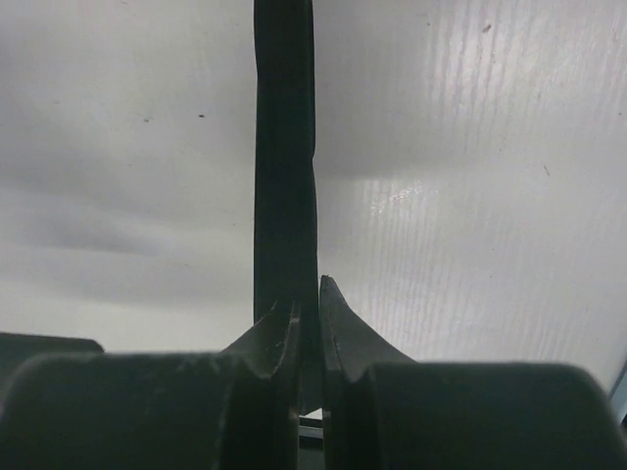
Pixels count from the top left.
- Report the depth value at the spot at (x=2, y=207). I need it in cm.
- The camera is 24.6 cm from the spot at (x=2, y=207).
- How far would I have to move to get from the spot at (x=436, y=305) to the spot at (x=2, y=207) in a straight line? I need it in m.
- Approximately 0.282 m.
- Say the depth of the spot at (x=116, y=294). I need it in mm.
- The spot at (x=116, y=294) sits about 266 mm away.
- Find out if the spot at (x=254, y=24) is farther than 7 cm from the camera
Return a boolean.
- True
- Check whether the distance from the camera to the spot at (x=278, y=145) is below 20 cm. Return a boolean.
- True
